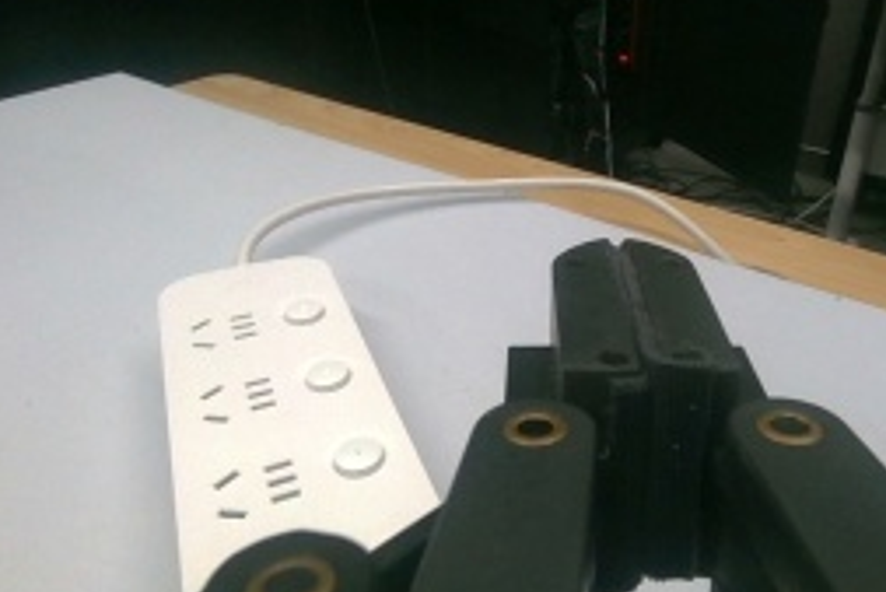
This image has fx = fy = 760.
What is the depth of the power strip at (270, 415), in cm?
23.2
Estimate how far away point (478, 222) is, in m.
0.435
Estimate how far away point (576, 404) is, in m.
0.077
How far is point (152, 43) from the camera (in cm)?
115.5
